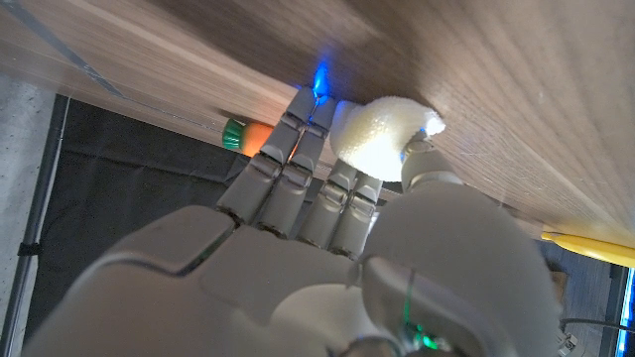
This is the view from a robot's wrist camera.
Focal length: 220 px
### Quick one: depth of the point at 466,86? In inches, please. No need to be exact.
I'd say 4 inches.

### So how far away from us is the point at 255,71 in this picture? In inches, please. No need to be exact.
I'd estimate 6 inches.

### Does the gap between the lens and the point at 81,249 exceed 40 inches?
No.

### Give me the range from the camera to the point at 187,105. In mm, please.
It's roughly 275 millimeters from the lens.

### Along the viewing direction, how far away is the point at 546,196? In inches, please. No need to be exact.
I'd estimate 10 inches.

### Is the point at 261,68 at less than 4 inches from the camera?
No.

